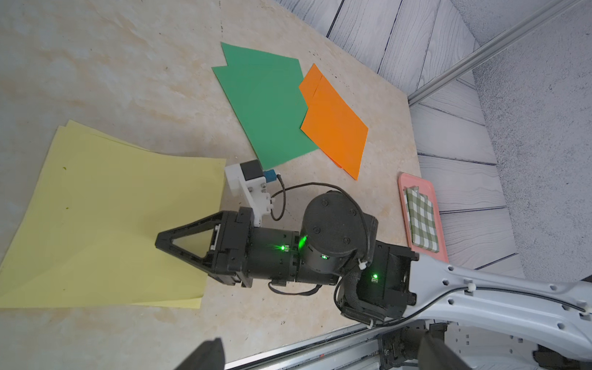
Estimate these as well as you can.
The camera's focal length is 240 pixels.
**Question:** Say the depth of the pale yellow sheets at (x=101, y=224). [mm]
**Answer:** 303 millimeters or so.

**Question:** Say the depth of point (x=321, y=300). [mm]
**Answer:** 451 millimeters or so.

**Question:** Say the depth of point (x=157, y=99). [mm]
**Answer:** 385 millimeters or so.

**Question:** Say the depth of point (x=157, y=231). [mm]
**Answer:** 331 millimeters or so.

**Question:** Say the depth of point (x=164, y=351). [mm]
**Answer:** 296 millimeters or so.

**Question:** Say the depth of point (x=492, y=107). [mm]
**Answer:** 743 millimeters or so.

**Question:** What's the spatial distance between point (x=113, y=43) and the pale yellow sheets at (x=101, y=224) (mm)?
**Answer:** ~237 millimeters

